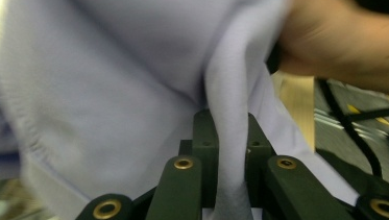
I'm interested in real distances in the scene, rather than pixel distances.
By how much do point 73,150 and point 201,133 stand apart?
64 millimetres

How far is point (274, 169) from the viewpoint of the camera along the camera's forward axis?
6.9 centimetres

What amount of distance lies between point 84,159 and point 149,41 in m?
0.063

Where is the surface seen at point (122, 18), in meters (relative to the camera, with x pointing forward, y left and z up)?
(0.094, 0.029, 0.038)

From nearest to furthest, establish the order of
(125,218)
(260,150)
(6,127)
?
(125,218), (260,150), (6,127)

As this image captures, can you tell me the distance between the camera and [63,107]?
0.103m

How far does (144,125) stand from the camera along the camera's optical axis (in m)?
0.112

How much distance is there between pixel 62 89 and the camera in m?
0.102

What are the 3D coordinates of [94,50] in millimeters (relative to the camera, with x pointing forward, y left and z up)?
(103, 45, 27)

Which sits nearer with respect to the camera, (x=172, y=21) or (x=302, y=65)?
(x=172, y=21)

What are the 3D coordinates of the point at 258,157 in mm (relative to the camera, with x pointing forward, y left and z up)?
(78, -22, -17)

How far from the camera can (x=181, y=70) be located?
102mm

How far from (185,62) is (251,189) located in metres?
0.057

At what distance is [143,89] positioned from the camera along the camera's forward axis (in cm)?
11.1

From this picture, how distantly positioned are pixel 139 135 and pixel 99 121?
1.9 centimetres

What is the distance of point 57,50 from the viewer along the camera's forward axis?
98 mm

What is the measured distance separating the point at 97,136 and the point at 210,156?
5.8 centimetres

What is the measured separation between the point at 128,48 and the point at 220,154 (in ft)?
0.203

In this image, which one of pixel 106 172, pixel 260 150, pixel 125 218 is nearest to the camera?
pixel 125 218

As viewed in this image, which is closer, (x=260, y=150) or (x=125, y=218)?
(x=125, y=218)

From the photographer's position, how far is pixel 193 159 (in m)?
0.072

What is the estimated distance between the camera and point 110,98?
10.7cm

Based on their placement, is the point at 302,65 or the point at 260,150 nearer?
the point at 260,150
